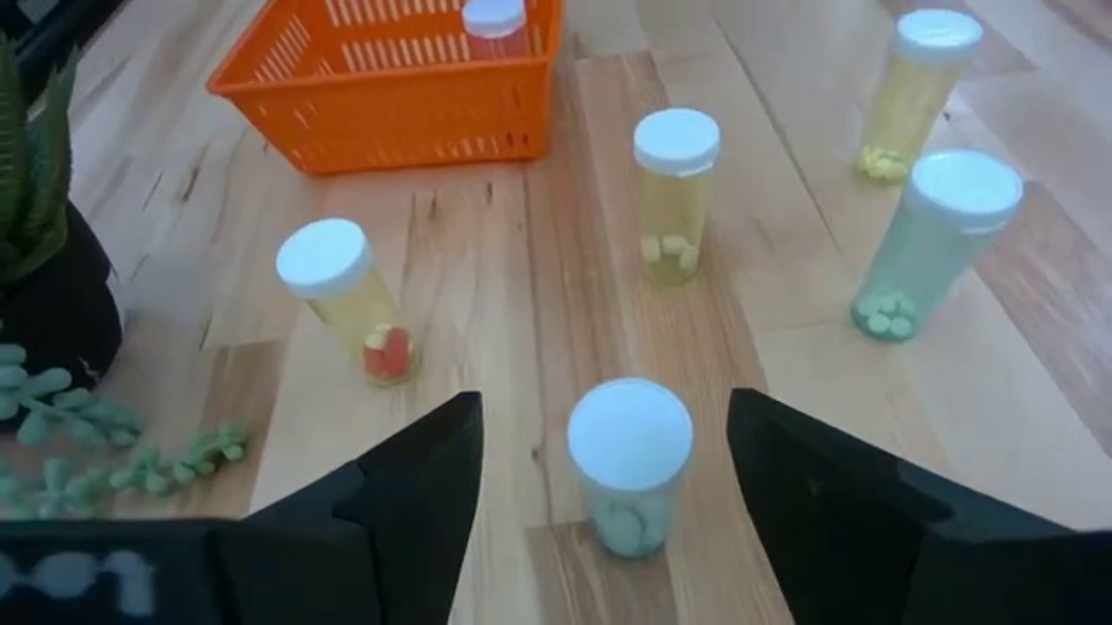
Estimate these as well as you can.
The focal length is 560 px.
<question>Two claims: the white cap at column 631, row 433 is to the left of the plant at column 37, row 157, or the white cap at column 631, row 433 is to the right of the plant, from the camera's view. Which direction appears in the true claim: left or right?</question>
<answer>right</answer>
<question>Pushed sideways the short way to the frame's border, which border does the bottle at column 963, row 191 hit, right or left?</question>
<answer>right</answer>
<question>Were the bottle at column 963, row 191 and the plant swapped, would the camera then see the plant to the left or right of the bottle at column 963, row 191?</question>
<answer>right</answer>
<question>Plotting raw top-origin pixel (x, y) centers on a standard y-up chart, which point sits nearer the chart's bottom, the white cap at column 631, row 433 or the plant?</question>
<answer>the plant</answer>
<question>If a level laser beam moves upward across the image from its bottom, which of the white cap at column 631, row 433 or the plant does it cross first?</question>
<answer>the white cap</answer>
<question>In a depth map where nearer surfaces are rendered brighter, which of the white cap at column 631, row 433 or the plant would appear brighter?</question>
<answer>the white cap</answer>
